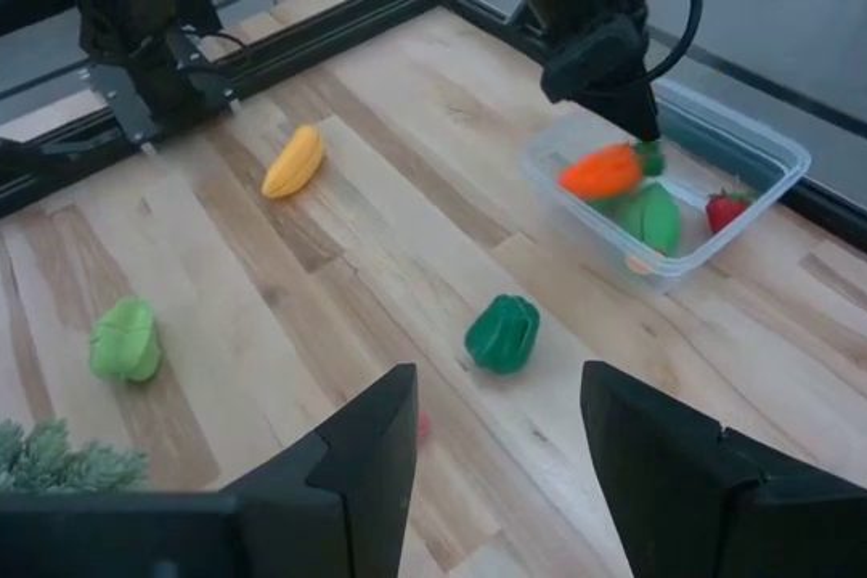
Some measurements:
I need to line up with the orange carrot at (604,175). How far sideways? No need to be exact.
right by 11 centimetres
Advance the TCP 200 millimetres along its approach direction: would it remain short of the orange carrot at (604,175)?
yes
